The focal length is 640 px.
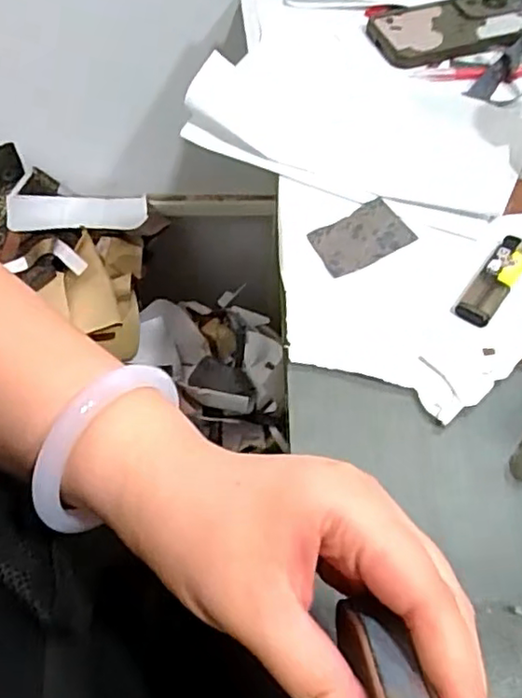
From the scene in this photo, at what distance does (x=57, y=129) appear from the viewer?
89.4 centimetres

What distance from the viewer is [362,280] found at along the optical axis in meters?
0.433

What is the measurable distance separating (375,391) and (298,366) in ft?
0.159

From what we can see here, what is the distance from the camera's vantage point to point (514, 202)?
0.475m

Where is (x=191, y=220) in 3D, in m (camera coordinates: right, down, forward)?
(-0.107, -0.197, 0.968)

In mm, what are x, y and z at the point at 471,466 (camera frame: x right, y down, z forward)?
(119, 66, 369)

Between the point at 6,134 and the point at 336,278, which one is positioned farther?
the point at 6,134

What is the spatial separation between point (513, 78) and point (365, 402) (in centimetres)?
36.9

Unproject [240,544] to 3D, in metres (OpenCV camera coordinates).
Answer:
(-0.007, 0.066, 0.219)

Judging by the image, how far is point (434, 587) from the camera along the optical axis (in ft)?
0.654

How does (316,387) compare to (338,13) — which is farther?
(338,13)

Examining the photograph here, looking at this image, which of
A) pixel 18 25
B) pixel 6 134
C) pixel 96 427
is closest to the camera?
pixel 96 427

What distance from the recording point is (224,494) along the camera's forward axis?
228 mm

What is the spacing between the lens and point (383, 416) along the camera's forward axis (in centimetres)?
38.2

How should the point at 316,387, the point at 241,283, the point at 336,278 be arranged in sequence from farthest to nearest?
the point at 241,283
the point at 336,278
the point at 316,387

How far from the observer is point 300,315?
1.368ft

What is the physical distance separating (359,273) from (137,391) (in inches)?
8.22

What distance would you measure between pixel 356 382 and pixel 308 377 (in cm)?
2.9

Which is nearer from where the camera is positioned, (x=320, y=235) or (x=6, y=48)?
(x=320, y=235)

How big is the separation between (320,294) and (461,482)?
14.7cm

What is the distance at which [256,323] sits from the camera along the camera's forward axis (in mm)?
975

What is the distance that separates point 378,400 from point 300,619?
0.627 feet

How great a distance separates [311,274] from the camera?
0.437 meters
